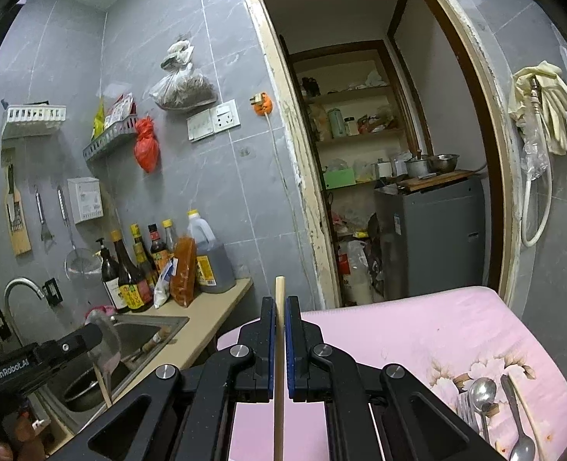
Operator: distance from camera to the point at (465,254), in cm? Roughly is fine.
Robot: Its depth is about 93 cm.
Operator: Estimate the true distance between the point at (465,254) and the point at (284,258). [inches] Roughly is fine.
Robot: 37 in
